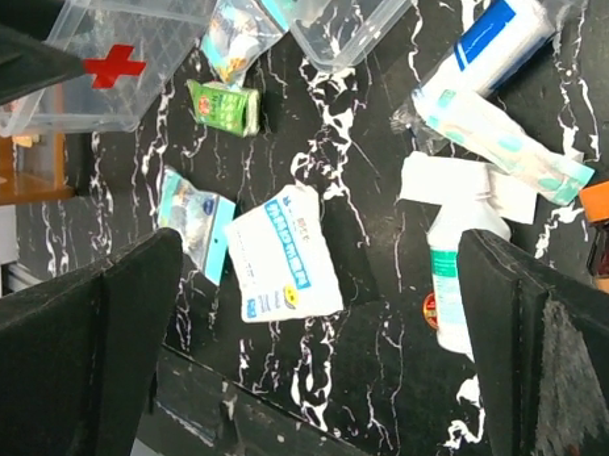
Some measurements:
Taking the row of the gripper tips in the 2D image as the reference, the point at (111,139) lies above it.
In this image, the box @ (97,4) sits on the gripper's left.
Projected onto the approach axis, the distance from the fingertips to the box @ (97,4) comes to 24.7 cm.
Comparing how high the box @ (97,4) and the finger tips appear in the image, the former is higher.
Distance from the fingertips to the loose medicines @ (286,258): 24.2 cm.
